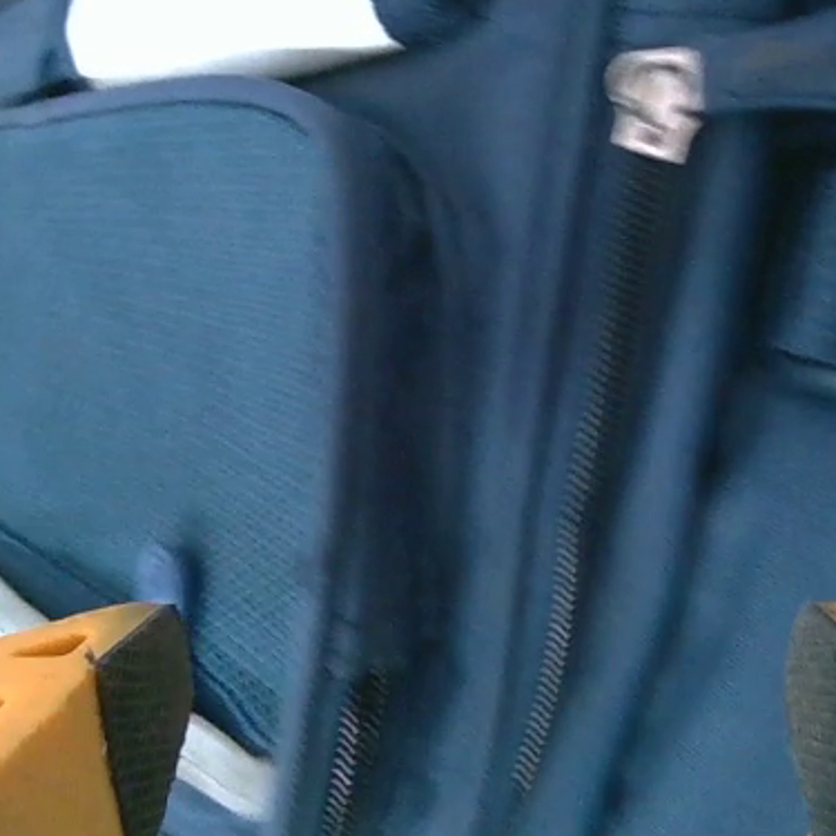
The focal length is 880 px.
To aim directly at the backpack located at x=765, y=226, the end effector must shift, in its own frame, up.
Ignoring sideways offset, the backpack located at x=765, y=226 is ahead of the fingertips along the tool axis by 0.048 metres.
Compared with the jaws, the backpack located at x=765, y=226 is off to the right.
